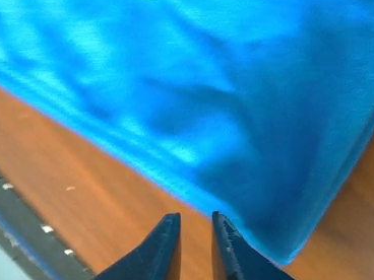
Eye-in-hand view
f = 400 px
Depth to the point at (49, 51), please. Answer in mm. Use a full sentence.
The point at (49, 51) is at a depth of 174 mm.
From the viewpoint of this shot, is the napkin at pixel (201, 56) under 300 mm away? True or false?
true
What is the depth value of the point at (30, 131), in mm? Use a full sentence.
The range from the camera to the point at (30, 131) is 228 mm.
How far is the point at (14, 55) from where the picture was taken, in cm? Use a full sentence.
The z-distance from the camera to the point at (14, 55) is 19.1 cm.
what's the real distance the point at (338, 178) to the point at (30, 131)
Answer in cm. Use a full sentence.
The estimated distance from the point at (30, 131) to the point at (338, 178) is 17.4 cm.
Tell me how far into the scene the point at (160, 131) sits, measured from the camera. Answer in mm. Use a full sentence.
In camera coordinates, the point at (160, 131) has a depth of 158 mm.
